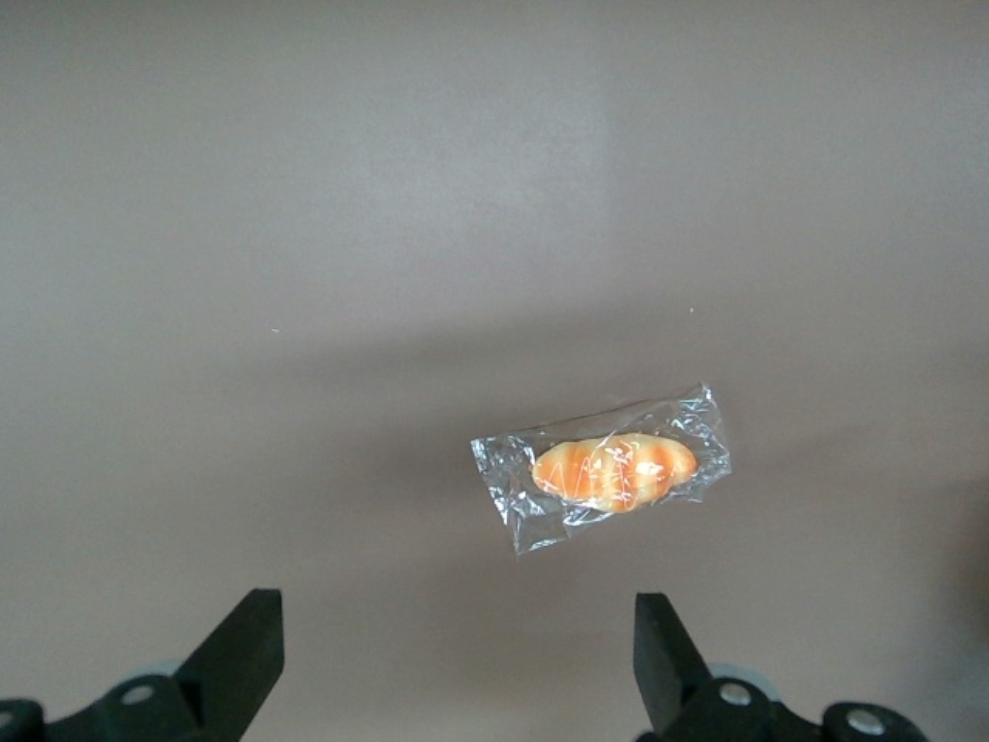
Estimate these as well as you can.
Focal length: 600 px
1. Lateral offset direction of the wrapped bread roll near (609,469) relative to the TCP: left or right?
Right
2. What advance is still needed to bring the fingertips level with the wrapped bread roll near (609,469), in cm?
29.9 cm
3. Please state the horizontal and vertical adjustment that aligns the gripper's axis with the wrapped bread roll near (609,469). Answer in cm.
10.1 cm to the right, 6.8 cm down
